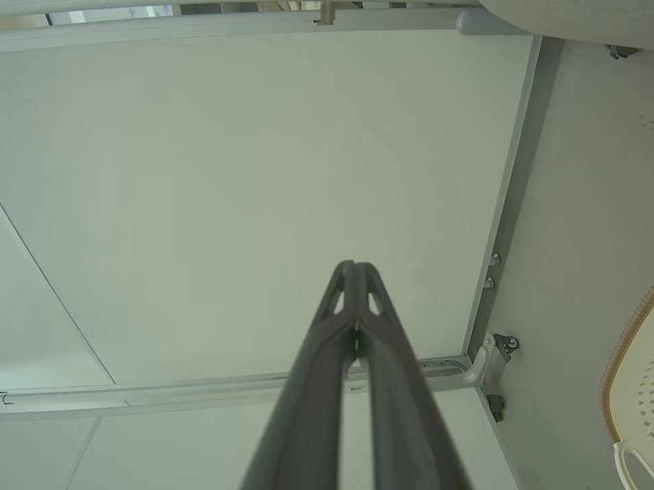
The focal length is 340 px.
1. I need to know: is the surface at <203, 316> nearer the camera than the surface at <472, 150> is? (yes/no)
no
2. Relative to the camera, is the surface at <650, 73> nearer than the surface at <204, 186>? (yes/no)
yes
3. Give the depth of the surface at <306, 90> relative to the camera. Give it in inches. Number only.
26.5
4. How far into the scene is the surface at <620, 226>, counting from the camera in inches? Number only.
21.4
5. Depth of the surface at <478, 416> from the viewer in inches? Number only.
36.3
